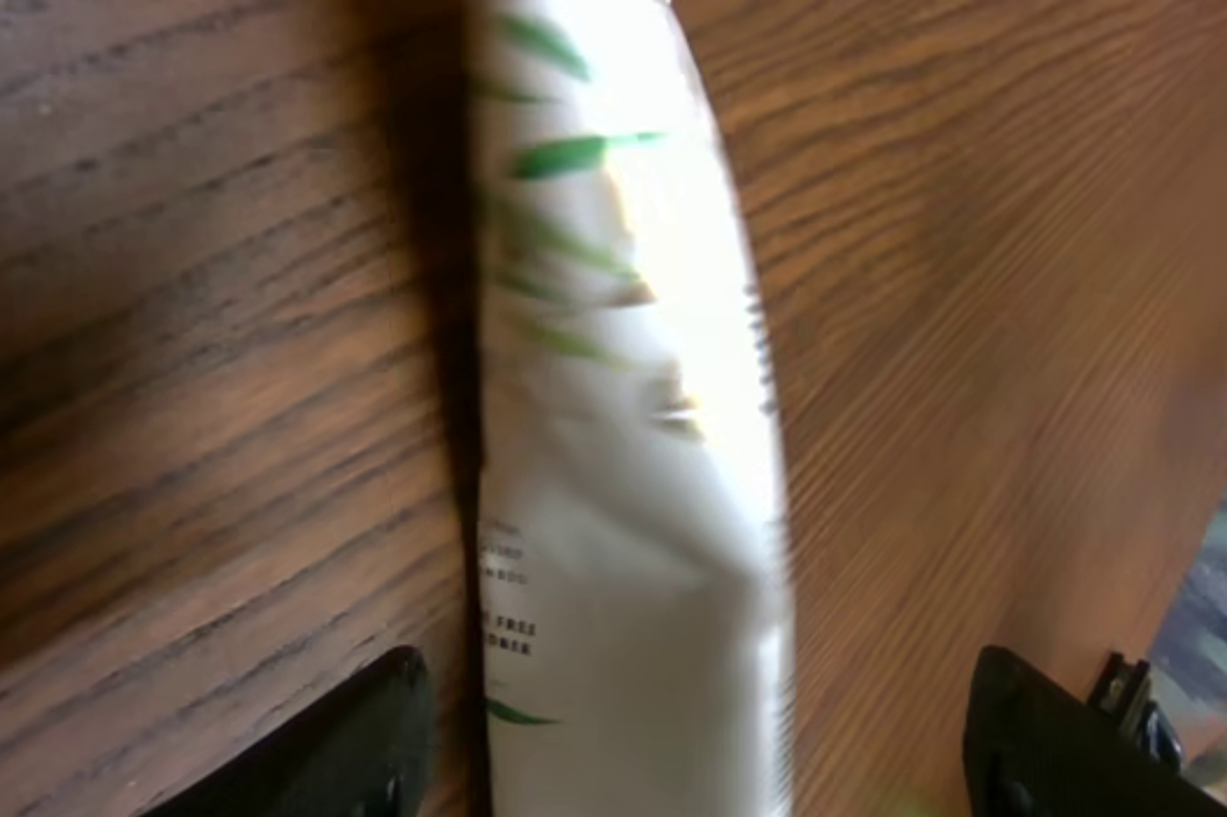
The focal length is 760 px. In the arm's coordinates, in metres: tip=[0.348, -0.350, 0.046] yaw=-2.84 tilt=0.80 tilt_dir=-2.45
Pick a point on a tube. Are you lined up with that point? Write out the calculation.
Tube: pixel (697, 722)
Going straight down, the gripper lands at: (498, 587)
Offset right in the image ≈ 0.021 m
Offset up in the image ≈ -0.022 m
Image right, in the arm's axes = (cos(yaw), sin(yaw)) = (cos(-2.84), sin(-2.84)) = (-0.955, -0.297)
Image up, in the arm's axes = (-sin(yaw), cos(yaw)) = (0.297, -0.955)
Move = offset right × image right + offset up × image up = 0.021 × (-0.955, -0.297) + (-0.022) × (0.297, -0.955) = (-0.027, 0.015) m
Target = tip + move = (0.348, -0.350) + (-0.027, 0.015) = (0.321, -0.335) m
Length of the move = √((-0.027)² + 0.015²) = 0.031 m
Lined up (within 0.02 m)? 0.031 ≥ 0.02, so no
